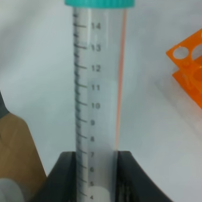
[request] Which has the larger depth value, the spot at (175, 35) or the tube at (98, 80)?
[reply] spot at (175, 35)
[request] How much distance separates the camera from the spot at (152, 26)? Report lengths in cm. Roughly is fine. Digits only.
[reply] 43
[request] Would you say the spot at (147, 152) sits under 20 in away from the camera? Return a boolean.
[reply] True
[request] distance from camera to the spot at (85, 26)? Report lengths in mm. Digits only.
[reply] 84
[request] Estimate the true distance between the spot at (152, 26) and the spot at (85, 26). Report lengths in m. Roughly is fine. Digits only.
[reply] 0.36
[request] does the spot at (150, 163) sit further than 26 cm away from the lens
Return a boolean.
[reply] True
